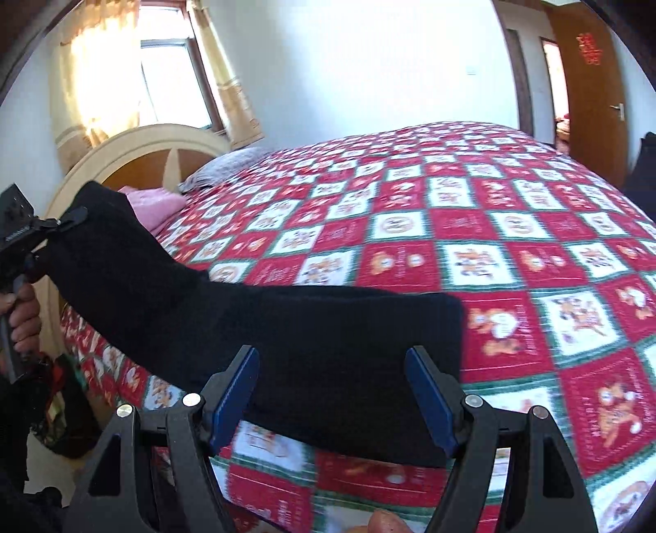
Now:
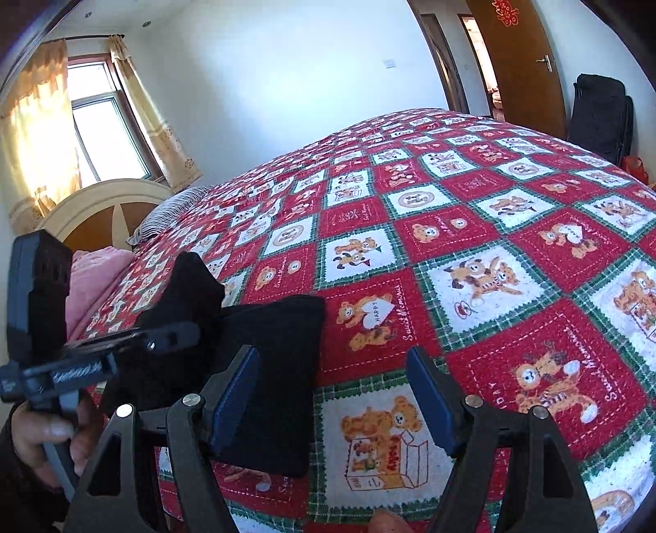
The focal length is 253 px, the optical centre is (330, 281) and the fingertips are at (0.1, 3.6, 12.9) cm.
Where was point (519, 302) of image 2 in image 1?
[603, 342]
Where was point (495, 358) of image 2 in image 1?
[587, 379]
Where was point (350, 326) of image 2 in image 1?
[482, 332]
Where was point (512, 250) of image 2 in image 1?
[599, 299]
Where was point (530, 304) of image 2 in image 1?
[609, 345]
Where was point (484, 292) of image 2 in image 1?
[581, 327]
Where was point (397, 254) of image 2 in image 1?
[513, 275]
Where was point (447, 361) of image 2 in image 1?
[560, 375]
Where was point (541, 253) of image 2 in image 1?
[618, 308]
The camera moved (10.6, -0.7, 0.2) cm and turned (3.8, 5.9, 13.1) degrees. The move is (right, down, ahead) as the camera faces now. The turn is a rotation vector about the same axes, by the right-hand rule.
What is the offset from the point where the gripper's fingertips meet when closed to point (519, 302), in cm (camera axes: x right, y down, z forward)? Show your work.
In image 1: (603, 342)
Lens distortion: too large to triangulate
Estimated depth ≈ 13.5 cm
Right of the camera ≈ 12.7 cm
Down from the camera ≈ 1.4 cm
Offset = (right, down, depth) - fingertips = (12.7, 1.4, 13.5) - (0.1, 3.6, 12.9) = (12.6, -2.2, 0.6) cm
Between the fingers? no
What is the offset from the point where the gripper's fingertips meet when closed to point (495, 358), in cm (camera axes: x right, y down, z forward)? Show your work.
In image 1: (587, 379)
Lens distortion: too large to triangulate
Estimated depth ≈ 12.0 cm
Right of the camera ≈ 9.6 cm
Down from the camera ≈ 4.5 cm
Offset = (right, down, depth) - fingertips = (9.6, 4.5, 12.0) - (0.1, 3.6, 12.9) = (9.5, 0.9, -0.9) cm
Between the fingers? no
